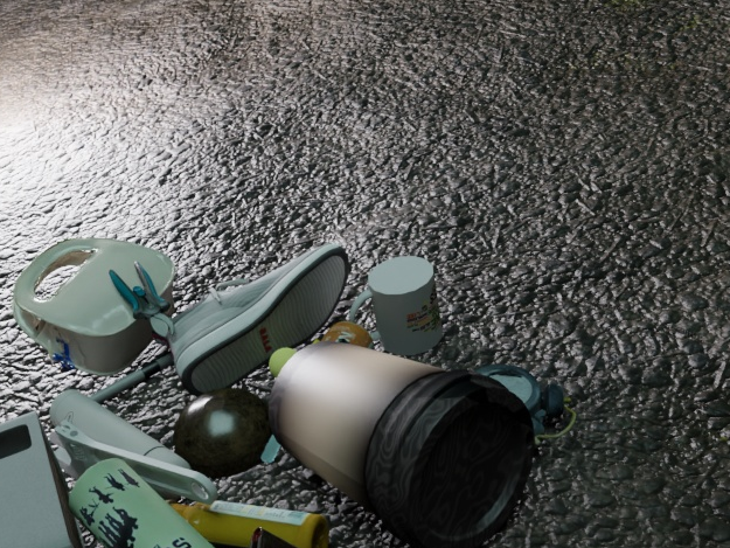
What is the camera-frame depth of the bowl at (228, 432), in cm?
120.2
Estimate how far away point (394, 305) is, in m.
1.212
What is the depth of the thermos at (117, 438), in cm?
122.3
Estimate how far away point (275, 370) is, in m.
1.212
